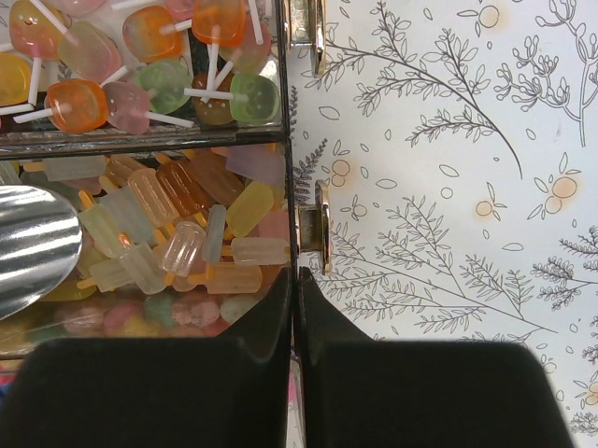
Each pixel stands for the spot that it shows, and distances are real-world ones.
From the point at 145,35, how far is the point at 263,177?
0.233ft

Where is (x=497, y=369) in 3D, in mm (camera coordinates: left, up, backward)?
(-17, -12, -32)

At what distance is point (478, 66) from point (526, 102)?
30 millimetres

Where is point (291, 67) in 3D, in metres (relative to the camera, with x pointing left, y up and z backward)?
(0.003, 0.073, -0.167)

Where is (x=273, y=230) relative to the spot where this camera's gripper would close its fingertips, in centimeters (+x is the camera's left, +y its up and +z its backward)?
(1.0, 1.8, -1.4)

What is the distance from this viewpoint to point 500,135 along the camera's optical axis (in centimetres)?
17.9

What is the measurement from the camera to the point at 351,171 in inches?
7.19

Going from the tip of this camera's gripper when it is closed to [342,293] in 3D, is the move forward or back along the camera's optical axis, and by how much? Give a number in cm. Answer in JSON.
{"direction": "forward", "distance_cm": 5.4}

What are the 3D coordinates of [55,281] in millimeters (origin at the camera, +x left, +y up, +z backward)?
(109, -24, -163)

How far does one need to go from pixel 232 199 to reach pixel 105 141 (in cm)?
5.7

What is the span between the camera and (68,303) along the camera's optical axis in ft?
0.57

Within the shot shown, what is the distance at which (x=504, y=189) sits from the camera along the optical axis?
18.8 centimetres

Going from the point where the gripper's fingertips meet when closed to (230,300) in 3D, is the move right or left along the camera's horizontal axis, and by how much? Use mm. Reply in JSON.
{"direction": "left", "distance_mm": 31}

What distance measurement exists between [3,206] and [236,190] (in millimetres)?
97

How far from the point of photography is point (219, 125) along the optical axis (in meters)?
0.15

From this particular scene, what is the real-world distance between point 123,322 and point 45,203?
63mm

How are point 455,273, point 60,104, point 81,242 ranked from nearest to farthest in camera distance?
1. point 60,104
2. point 81,242
3. point 455,273

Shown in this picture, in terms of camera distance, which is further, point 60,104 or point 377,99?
point 377,99

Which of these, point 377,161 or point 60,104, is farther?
point 377,161

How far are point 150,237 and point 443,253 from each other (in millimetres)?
148

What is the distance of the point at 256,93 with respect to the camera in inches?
5.76

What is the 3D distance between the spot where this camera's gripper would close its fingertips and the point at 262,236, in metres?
0.03

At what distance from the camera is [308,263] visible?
0.20 m

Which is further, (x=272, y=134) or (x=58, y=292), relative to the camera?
(x=58, y=292)

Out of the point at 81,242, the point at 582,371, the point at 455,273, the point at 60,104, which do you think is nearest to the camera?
the point at 60,104

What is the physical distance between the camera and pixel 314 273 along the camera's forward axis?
0.20m

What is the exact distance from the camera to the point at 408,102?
0.569ft
